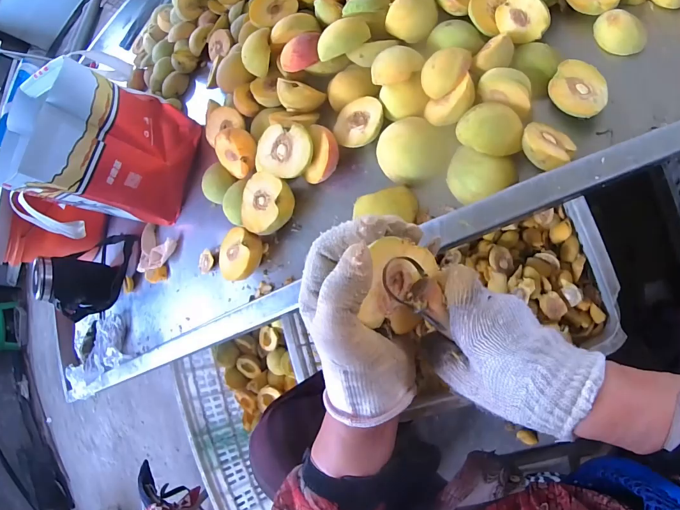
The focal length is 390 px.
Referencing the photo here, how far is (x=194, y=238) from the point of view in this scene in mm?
566

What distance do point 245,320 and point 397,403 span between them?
23.2 centimetres

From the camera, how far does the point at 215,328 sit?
44.6cm

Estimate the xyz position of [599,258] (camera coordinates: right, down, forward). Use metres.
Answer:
(0.300, 0.003, 0.385)

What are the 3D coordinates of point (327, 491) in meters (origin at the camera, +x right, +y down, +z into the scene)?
(-0.019, 0.173, 0.253)

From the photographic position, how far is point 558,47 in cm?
34.4

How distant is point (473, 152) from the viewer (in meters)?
0.324

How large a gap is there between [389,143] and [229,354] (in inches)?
26.07

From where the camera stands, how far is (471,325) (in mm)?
222

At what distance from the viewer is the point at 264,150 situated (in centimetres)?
42.6

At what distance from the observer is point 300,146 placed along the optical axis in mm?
408

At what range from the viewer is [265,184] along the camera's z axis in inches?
17.23

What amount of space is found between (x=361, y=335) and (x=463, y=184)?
0.183 meters

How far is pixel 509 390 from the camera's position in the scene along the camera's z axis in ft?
0.678

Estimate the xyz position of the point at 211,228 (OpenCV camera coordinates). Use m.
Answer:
(-0.187, -0.037, 0.545)

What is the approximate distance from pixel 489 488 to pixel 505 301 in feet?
0.838

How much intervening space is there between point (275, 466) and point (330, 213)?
279mm
